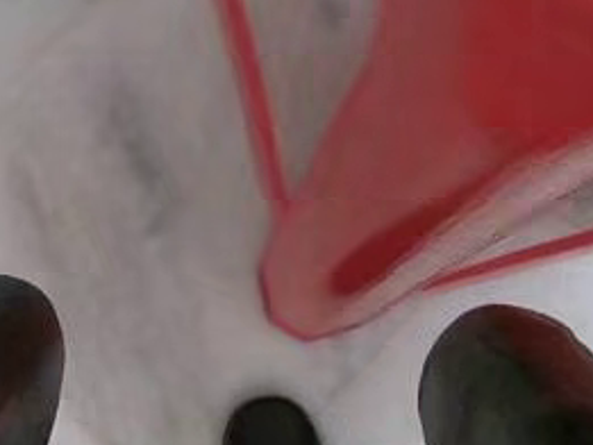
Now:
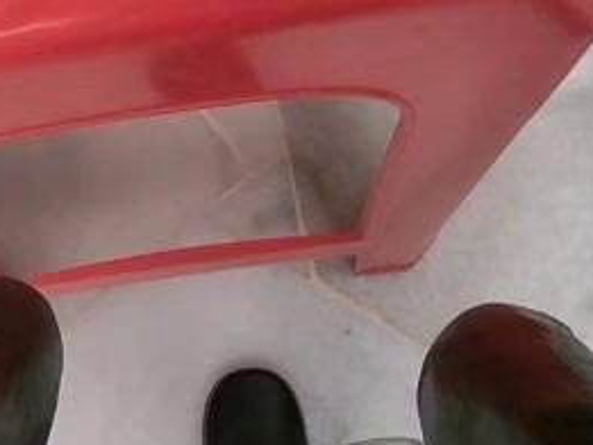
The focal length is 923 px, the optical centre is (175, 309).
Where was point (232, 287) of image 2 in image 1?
[561, 270]
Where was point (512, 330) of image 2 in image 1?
on the gripper
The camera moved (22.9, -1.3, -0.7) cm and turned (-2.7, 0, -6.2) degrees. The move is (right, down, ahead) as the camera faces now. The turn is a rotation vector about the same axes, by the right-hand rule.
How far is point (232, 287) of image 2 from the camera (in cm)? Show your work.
In image 1: (561, 270)
Lens distortion: small
Without the rotation = (561, 270) rotated by (2.7, 0, 6.2) degrees = (566, 268)
Disparity in x = 566 - 232 = 334 px
Pixels from centre = 566 - 175 = 391 px
Depth = (focal length * move right - pixels from centre * move ahead) / disparity = (923 * 22.9 - 391 * (-0.7)) / 334 = (21136.7 - (-273.7)) / 334 = 21410.4 / 334 = 64.1 cm
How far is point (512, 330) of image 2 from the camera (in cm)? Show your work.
In image 1: it moves with the camera, so can't triangulate
Depth by eye: about 9.6 cm
